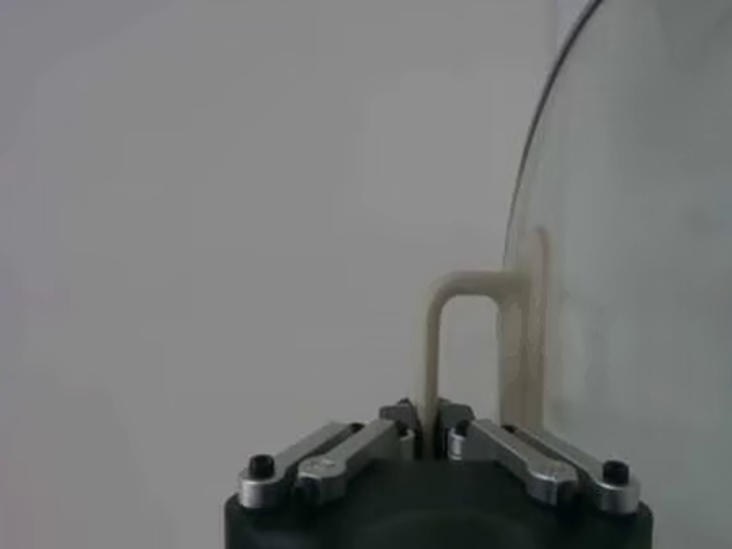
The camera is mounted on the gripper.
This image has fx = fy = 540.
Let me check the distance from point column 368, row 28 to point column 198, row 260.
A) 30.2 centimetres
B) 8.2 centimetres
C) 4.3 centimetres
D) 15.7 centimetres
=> A) 30.2 centimetres
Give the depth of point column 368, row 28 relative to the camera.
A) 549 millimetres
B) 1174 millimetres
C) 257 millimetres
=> A) 549 millimetres
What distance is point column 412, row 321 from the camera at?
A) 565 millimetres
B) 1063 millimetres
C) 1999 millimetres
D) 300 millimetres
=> A) 565 millimetres
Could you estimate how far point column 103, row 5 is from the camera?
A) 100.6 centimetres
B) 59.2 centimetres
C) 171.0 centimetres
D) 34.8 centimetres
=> B) 59.2 centimetres
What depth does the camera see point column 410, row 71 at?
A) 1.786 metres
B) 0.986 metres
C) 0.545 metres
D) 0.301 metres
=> C) 0.545 metres
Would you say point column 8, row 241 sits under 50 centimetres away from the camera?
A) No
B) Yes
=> A) No
